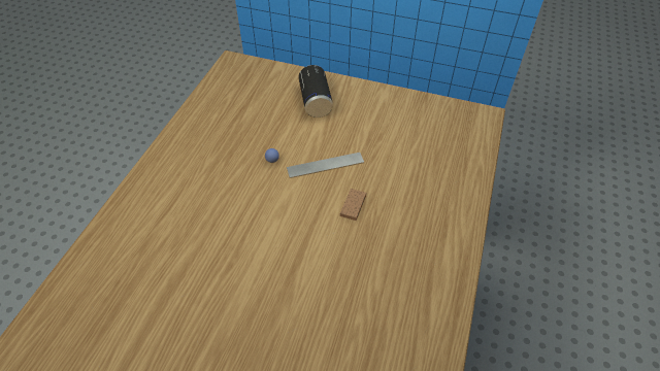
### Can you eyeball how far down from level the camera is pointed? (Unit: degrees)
50

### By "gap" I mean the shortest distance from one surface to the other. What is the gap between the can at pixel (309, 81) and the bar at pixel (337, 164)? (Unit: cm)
13

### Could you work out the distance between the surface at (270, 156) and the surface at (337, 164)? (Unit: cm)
14

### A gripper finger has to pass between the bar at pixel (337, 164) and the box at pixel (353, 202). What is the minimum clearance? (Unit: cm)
7

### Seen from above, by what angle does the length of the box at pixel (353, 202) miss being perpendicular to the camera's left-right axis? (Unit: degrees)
19

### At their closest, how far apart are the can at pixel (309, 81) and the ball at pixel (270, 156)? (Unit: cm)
13

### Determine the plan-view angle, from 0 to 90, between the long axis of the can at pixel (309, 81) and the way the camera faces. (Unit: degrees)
10

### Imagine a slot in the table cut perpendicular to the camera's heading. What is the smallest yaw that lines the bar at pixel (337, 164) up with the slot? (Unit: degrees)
16

